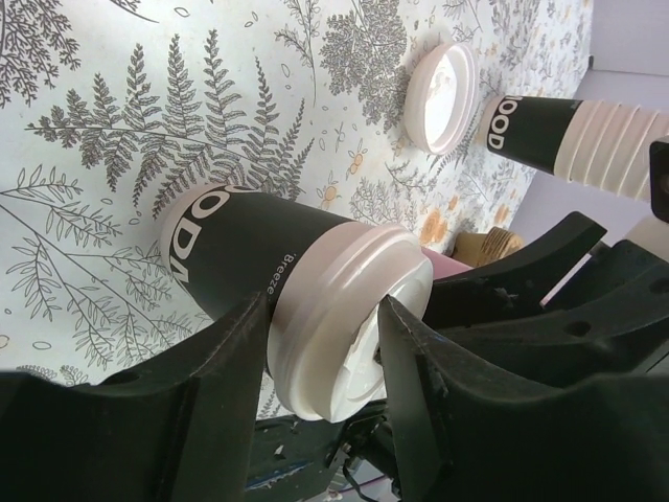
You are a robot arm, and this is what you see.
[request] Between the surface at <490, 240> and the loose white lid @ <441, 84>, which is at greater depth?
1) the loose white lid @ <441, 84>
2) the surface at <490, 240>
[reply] 2)
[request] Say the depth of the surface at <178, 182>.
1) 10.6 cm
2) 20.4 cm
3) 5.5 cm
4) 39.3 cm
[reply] 2)
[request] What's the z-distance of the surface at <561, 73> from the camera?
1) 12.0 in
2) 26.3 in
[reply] 2)
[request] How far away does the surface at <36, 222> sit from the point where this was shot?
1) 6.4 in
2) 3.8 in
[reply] 1)
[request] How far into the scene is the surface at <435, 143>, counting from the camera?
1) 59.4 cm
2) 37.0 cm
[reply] 2)
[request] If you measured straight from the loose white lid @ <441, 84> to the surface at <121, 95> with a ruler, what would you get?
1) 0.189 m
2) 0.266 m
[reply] 2)
